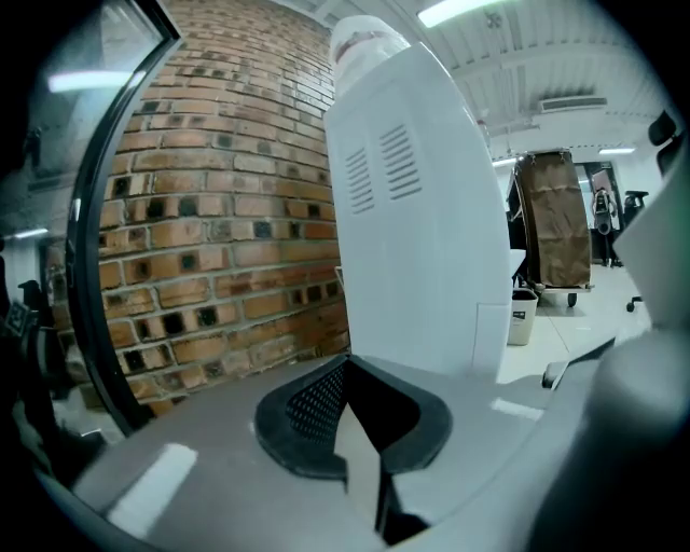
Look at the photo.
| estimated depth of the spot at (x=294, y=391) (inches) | 2.4 |
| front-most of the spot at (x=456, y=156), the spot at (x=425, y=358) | spot at (x=456, y=156) |
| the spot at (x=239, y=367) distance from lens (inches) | 12.3 |
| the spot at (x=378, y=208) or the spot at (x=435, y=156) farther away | spot at (x=378, y=208) |
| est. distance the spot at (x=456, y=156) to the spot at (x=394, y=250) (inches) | 6.1 |
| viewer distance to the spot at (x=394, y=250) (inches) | 9.5 |
